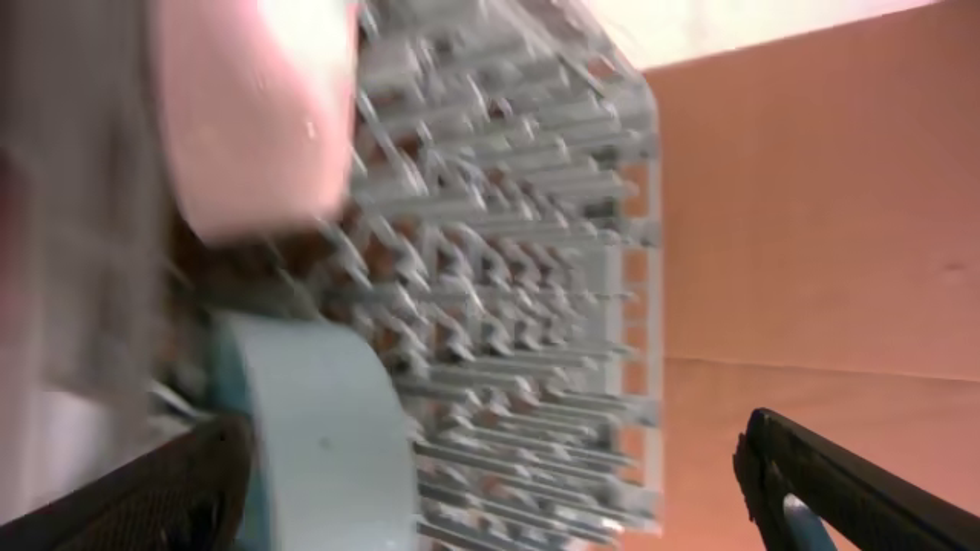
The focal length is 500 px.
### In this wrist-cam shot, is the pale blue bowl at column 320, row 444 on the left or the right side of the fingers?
left

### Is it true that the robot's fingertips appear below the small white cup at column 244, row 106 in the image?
yes

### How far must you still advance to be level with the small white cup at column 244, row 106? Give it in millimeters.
73 millimeters

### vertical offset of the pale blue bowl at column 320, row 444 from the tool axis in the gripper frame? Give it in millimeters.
32 millimeters down

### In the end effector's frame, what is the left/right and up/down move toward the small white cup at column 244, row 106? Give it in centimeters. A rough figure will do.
7 centimeters left and 6 centimeters up

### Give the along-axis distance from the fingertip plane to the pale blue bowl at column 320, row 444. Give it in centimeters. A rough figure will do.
4 centimeters

